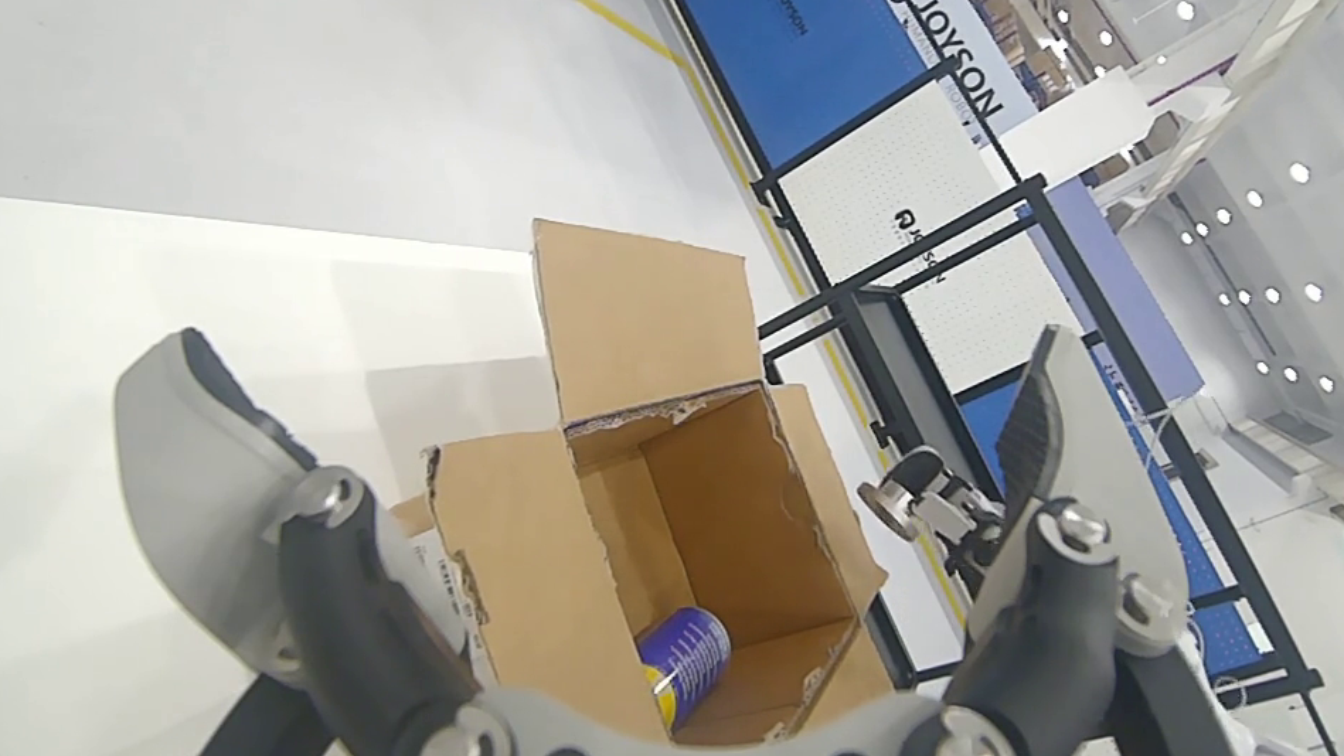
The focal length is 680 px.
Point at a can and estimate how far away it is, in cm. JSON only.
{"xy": [684, 654], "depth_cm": 51.5}
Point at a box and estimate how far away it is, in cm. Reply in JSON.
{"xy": [684, 479], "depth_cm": 67.4}
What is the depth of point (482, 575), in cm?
26.2
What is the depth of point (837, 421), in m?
3.04
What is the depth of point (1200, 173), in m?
5.49
